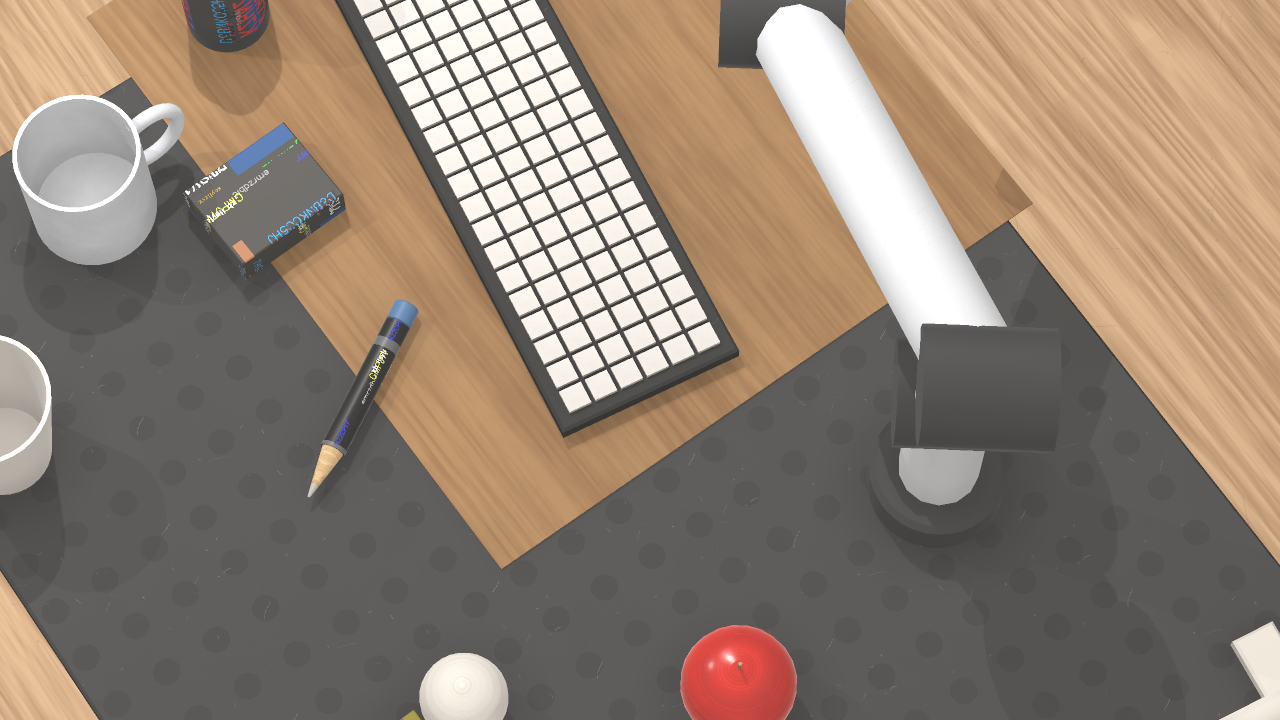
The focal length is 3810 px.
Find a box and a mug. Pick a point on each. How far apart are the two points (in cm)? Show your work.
Box: at (265, 200), depth ≈ 254.6 cm
Mug: at (91, 175), depth ≈ 257.9 cm
Gap across the image ≈ 12.3 cm
Depth gap = 257.9 - 254.6 = 3.3 cm
Straight-line distance = sqrt(gap across the image^2 + depth gap^2) = sqrt(12.3^2 + 3.3^2) = 12.7 cm
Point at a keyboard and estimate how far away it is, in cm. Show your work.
Position in the image: (544, 200)
Edge pixels: (451, 223), (621, 134)
Apparent size = sqrt((621 - 451)^2 + (223 - 134)^2) = 192 px
Real size ≈ 13.1 cm
Depth = focal length * real size / apparent size = 3810 * 13.1 / 192 = 260.0 cm
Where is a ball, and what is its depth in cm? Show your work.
Position in the image: (463, 689)
Edge pixels: (421, 686), (506, 686)
Apparent size = 506 - 421 = 85 px
Real size ≈ 5.4 cm
Depth = focal length * real size / apparent size = 3810 * 5.4 / 85 = 242.0 cm
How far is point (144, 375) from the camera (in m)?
2.532
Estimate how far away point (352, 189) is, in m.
2.578
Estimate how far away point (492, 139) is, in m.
2.573
